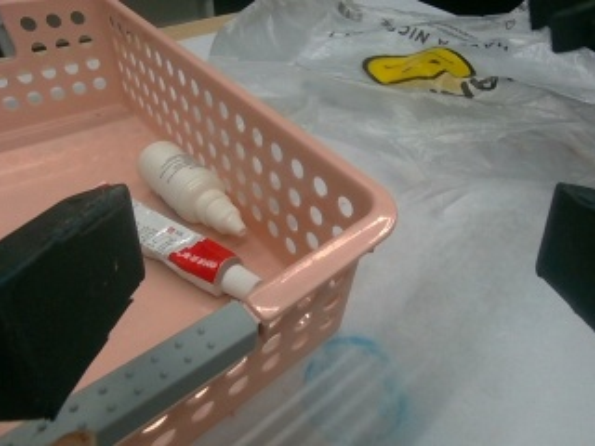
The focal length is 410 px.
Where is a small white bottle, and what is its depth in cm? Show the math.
Pixel: (186, 184)
Endpoints: (175, 210), (212, 174)
Apparent span = √((212 - 175)² + (210 - 174)²) = 52 px
Actual span ≈ 2.9 cm
Distance = focal length · actual span / apparent span = 410 · 2.9 / 52 = 22.9 cm
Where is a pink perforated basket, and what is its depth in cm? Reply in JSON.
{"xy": [45, 116], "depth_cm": 29.2}
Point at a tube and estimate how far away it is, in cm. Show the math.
Pixel: (203, 262)
Endpoints: (177, 273), (199, 234)
Apparent span = √((199 - 177)² + (273 - 234)²) = 45 px
Actual span ≈ 2.3 cm
Distance = focal length · actual span / apparent span = 410 · 2.3 / 45 = 21.0 cm
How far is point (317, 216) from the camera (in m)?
0.176
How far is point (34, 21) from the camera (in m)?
0.264
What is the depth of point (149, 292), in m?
0.201
